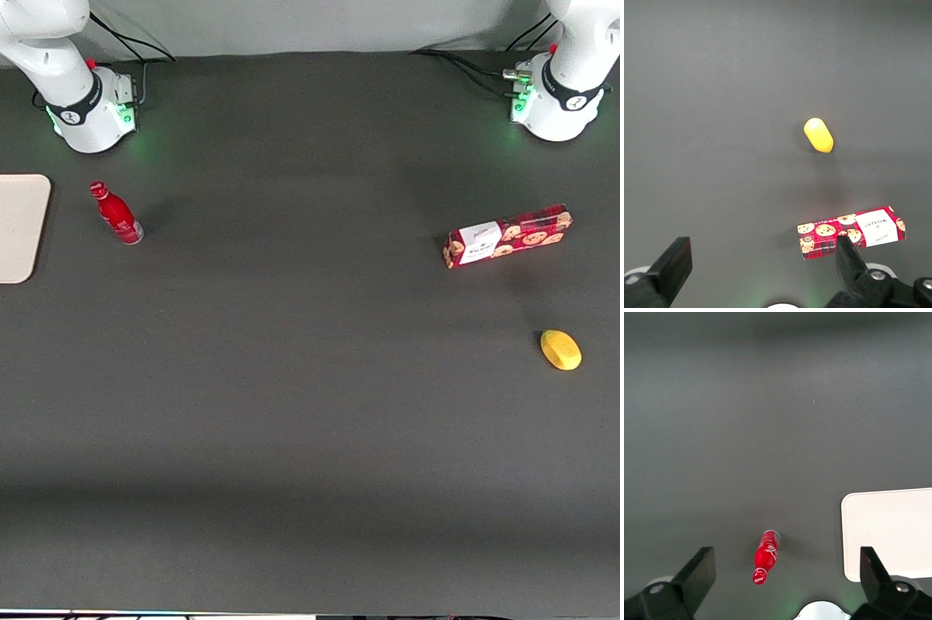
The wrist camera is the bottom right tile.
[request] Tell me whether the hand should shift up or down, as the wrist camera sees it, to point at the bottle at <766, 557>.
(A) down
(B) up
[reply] (A) down
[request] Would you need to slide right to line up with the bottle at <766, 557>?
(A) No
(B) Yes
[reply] (A) No
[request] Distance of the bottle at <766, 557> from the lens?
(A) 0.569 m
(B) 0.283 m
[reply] (A) 0.569 m
